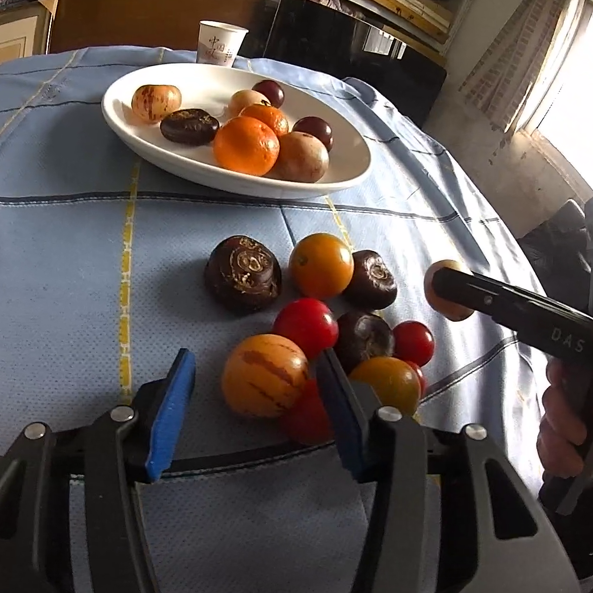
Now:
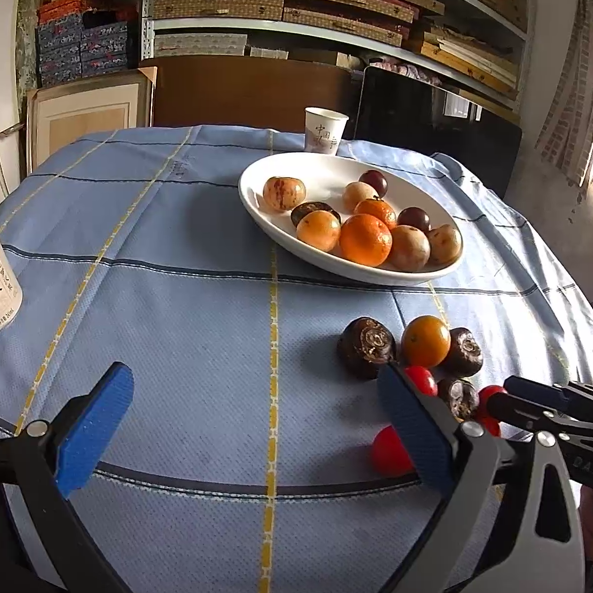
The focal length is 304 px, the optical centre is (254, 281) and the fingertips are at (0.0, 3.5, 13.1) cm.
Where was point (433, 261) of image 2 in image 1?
[332, 173]
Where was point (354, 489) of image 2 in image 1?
[239, 460]
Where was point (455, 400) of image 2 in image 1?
[363, 341]
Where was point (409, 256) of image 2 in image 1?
[301, 165]
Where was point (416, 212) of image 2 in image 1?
[315, 122]
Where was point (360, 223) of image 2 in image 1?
[239, 125]
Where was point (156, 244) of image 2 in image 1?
[10, 175]
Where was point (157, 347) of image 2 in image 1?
out of view
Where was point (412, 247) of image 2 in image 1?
[305, 155]
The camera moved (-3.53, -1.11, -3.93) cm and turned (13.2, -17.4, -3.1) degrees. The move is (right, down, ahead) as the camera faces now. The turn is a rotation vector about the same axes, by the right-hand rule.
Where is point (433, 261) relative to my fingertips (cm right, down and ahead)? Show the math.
Match in image 1: (332, 173)
Lens distortion: too large to triangulate
Depth ≈ 26.2 cm
Right of the camera ≈ 17.6 cm
Down from the camera ≈ -2.0 cm
From the fingertips = (right, down, depth) - fingertips = (17.6, -2.0, 26.2) - (0.0, 3.5, 13.1) = (17.6, -5.5, 13.1) cm
Would the fingertips close on that exact spot? no
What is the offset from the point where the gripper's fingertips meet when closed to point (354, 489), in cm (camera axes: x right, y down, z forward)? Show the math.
Match in image 1: (239, 460)
Lens distortion: too large to triangulate
Depth ≈ 13.4 cm
Right of the camera ≈ 5.6 cm
Down from the camera ≈ 11.6 cm
From the fingertips = (right, down, depth) - fingertips = (5.6, 11.6, 13.4) - (0.0, 3.5, 13.1) = (5.6, 8.1, 0.3) cm
Would the fingertips close on that exact spot? no
